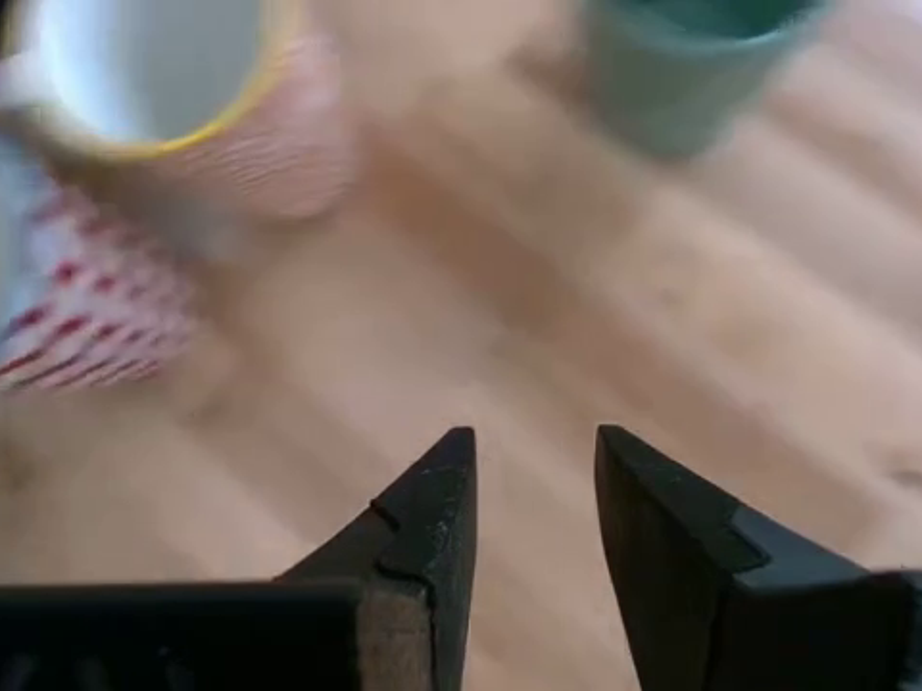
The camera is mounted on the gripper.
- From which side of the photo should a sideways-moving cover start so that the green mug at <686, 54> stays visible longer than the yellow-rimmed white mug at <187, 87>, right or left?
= left
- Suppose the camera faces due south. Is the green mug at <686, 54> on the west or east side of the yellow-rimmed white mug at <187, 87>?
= west
